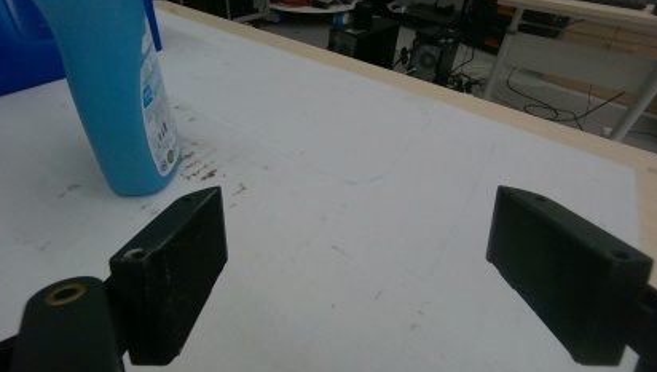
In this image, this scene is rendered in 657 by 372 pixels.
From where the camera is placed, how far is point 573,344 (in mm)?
73

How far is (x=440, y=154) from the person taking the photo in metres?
0.336

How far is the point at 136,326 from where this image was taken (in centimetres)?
6.7

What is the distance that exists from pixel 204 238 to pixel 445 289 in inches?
7.02

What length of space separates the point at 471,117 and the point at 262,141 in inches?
9.43

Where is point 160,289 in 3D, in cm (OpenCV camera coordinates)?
(-3.3, 2.0, 6.6)

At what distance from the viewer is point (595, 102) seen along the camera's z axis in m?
2.054

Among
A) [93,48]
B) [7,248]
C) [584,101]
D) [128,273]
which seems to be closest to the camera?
[128,273]

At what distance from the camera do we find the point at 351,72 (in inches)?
18.50

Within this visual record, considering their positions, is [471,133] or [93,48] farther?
[471,133]

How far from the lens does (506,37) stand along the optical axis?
1.561 metres

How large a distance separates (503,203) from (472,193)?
211mm

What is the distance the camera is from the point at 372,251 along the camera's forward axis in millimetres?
240

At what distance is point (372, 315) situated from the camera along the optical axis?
204 millimetres

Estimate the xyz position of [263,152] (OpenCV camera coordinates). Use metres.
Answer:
(-0.059, -0.031, 0.318)

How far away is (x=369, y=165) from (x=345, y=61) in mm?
247

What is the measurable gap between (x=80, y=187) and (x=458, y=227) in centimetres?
29.3

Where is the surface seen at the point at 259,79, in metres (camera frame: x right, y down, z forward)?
(-0.087, -0.135, 0.435)

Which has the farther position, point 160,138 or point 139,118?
point 160,138

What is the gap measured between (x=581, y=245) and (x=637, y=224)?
28.7 centimetres

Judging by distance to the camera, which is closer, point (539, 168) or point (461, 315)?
point (461, 315)

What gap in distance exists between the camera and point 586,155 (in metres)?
0.352

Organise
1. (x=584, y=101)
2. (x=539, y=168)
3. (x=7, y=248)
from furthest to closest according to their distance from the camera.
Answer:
(x=584, y=101) > (x=539, y=168) > (x=7, y=248)
